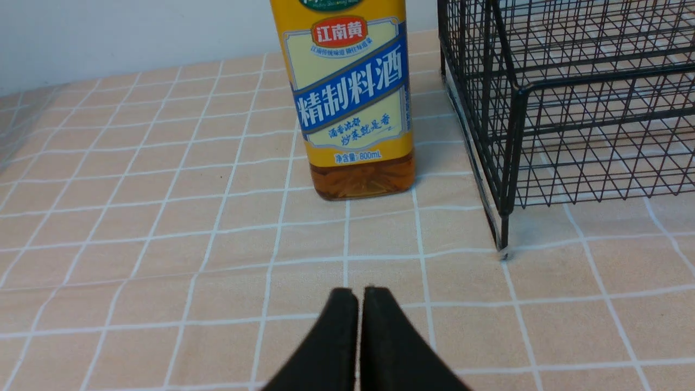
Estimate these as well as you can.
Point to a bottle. 353,98
